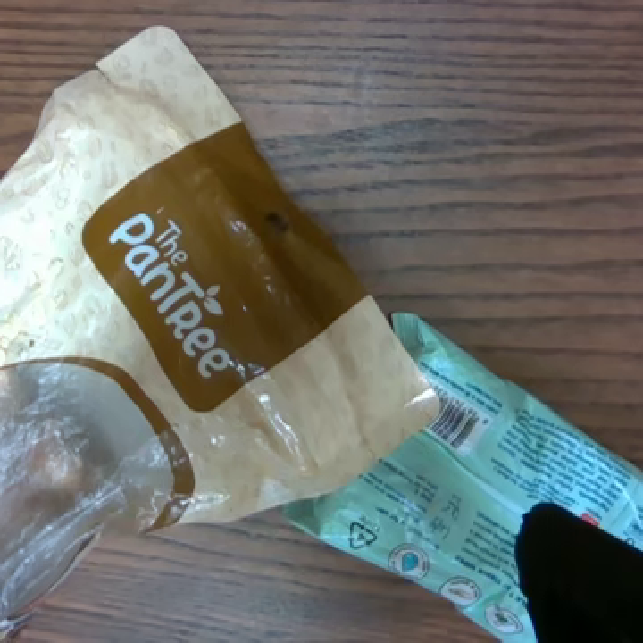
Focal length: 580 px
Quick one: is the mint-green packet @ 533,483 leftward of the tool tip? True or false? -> false
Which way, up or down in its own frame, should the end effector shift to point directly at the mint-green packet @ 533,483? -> down
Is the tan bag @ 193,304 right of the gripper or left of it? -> left
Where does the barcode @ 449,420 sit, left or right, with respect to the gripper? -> right
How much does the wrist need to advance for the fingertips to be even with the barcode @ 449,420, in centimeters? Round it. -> 8 cm
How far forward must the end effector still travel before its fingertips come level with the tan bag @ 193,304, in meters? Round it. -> 0.08 m
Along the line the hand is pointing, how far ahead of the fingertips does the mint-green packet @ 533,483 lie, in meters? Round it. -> 0.07 m
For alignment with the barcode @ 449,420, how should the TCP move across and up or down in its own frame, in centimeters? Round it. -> right by 6 cm and down by 3 cm
